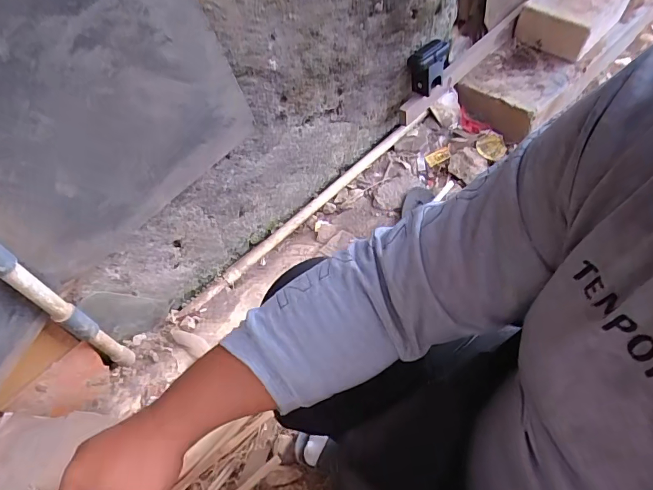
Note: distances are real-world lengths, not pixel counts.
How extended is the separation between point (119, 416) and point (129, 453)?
0.488 meters

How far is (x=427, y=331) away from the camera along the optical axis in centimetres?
35.7

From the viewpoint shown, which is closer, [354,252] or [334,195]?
[354,252]

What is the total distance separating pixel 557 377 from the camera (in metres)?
0.252

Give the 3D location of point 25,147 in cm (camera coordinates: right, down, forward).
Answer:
(-37.7, -12.2, 55.7)

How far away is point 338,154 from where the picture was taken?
1.050 m

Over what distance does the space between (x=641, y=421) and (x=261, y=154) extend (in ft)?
2.523

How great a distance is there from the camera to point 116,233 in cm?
72.6

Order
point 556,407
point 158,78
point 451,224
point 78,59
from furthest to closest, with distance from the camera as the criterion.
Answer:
point 158,78, point 78,59, point 451,224, point 556,407

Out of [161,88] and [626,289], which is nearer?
[626,289]

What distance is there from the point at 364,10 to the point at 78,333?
84.6 cm

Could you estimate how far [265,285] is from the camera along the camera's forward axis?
93.7 cm

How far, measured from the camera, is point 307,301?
1.170 feet

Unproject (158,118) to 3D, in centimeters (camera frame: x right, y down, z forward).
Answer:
(-25.1, -18.9, 65.5)

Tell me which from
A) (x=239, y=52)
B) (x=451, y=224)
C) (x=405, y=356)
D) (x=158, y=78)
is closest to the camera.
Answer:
(x=451, y=224)

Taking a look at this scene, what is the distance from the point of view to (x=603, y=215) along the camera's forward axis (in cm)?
22.8

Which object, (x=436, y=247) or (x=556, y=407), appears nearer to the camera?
(x=556, y=407)

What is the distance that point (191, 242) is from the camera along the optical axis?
33.60 inches

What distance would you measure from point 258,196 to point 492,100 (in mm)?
700

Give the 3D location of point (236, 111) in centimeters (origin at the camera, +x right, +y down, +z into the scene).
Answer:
(-15.6, -23.5, 76.4)

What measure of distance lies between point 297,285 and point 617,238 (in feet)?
0.792

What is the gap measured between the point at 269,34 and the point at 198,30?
0.164 meters

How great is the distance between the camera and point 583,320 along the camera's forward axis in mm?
238
